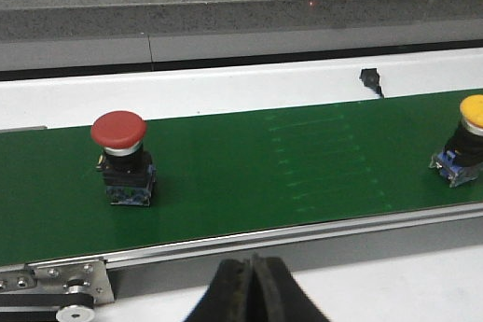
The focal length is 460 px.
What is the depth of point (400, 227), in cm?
39.3
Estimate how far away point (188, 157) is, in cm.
41.6
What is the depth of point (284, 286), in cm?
10.1
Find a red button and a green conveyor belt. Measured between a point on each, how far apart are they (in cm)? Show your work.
Red button: at (118, 129), depth ≈ 32.3 cm
Green conveyor belt: at (239, 172), depth ≈ 40.5 cm
Offset across the image ≈ 8.7 cm
Depth offset = 40.5 − 32.3 = 8.2 cm
Straight-line distance = √(offset across the image² + depth offset²) = √(8.7² + 8.2²) = 12.0 cm
